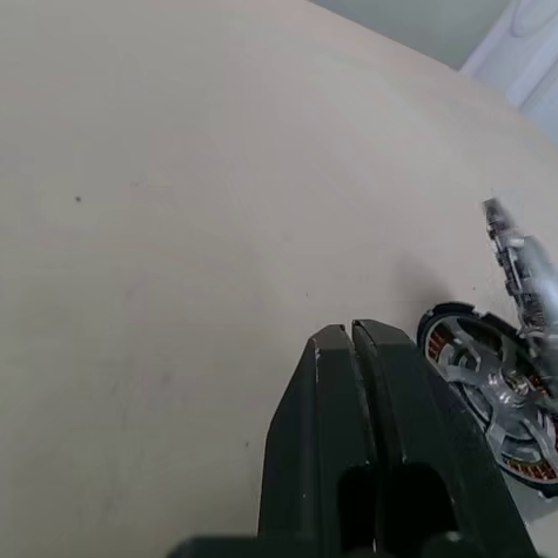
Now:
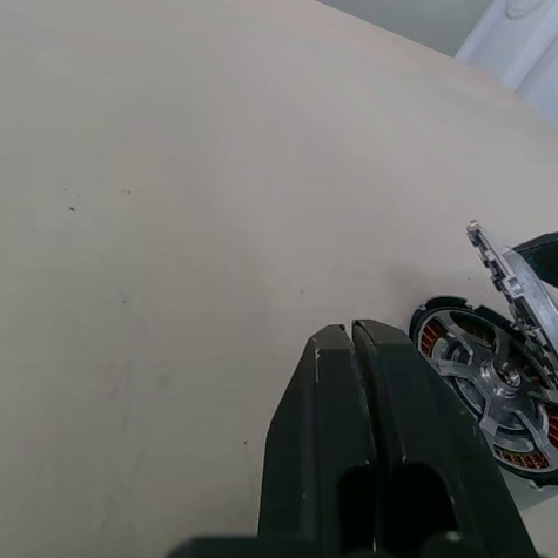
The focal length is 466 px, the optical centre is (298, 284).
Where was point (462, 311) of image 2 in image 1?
[469, 318]
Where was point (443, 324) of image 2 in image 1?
[450, 330]
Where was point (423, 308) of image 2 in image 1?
[430, 313]
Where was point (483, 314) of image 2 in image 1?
[490, 321]
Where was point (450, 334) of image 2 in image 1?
[457, 340]
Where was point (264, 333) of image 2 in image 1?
[268, 332]
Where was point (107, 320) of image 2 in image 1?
[108, 313]
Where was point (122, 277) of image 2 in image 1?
[125, 271]
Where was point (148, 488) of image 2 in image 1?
[145, 485]
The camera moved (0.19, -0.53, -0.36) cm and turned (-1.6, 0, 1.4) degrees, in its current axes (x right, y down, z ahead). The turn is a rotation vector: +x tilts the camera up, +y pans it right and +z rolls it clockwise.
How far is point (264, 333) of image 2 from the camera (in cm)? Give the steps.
Match in image 1: (268, 332)
Lens distortion: small
With the camera's turn undone = (268, 332) rotated by (1.6, 0, -1.4) degrees = (269, 320)
Disparity in y = 320 - 333 = -13 px
Pixels from centre = 320 - 284 = 36 px
Depth = (focal length * move down - pixels from centre * move ahead) / disparity = (466 * (-0.53) - 36 * (-0.36)) / (-13) = (-246.98 - (-12.96)) / (-13) = -234.02 / (-13) = 18.0 cm
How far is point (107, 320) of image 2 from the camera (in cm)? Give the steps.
Match in image 1: (108, 313)
Lens distortion: small
With the camera's turn undone = (108, 313) rotated by (1.6, 0, -1.4) degrees = (109, 305)
Disparity in y = 305 - 320 = -15 px
Pixels from centre = 305 - 284 = 21 px
Depth = (focal length * move down - pixels from centre * move ahead) / disparity = (466 * (-0.53) - 21 * (-0.36)) / (-15) = (-246.98 - (-7.56)) / (-15) = -239.42 / (-15) = 16.0 cm
